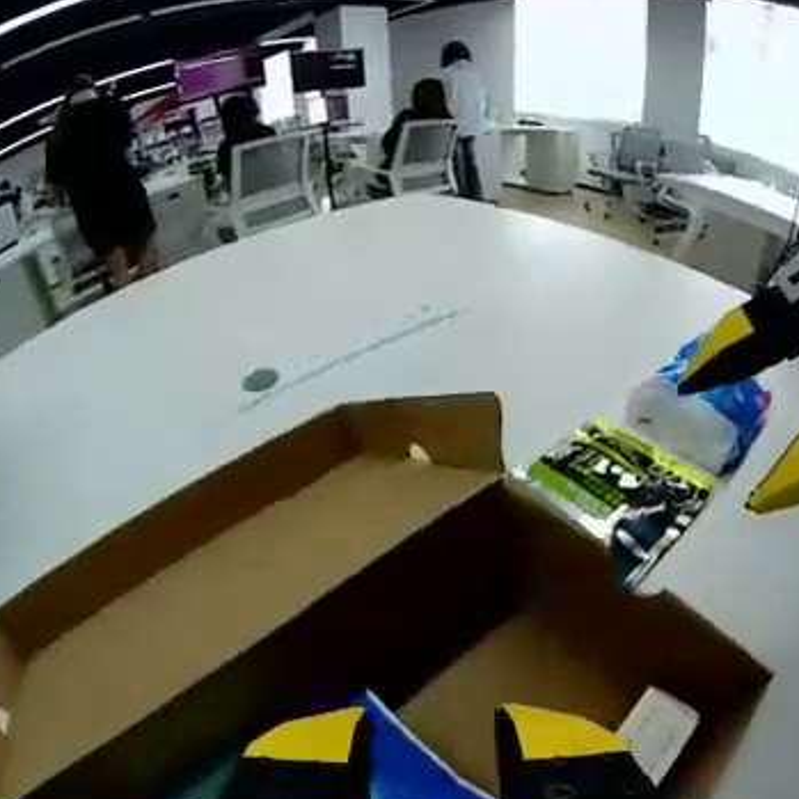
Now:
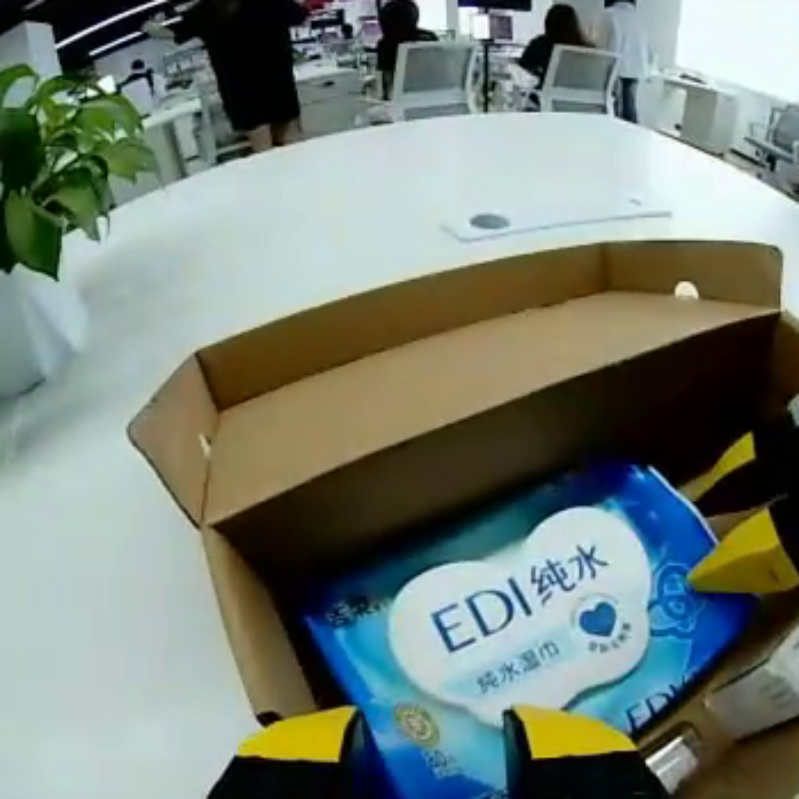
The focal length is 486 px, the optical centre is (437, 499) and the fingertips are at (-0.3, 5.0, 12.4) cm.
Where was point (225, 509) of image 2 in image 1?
[14, 795]
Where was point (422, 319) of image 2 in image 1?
[195, 527]
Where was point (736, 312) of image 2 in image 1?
[461, 486]
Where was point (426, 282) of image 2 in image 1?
[182, 496]
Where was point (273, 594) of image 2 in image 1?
out of view
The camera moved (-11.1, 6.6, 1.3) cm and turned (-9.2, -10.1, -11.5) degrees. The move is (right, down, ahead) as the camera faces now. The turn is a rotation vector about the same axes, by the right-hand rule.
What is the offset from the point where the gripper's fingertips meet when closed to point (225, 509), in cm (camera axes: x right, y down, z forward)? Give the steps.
Match in image 1: (14, 795)
Lens distortion: too large to triangulate
Depth ~ 14.5 cm
Right of the camera ~ -6.8 cm
Down from the camera ~ 0.3 cm
From the fingertips = (right, down, depth) - fingertips = (-6.8, 0.3, 14.5) - (-0.3, 5.0, 12.4) = (-6.5, -4.7, 2.1) cm
Between the fingers? no
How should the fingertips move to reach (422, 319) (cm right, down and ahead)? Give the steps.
Match in image 1: (195, 527)
Lens distortion: too large to triangulate
Depth ~ 29.1 cm
Right of the camera ~ -0.9 cm
Down from the camera ~ -11.3 cm
From the fingertips = (right, down, depth) - fingertips = (-0.9, -11.3, 29.1) - (-0.3, 5.0, 12.4) = (-0.6, -16.3, 16.7) cm
Between the fingers? no
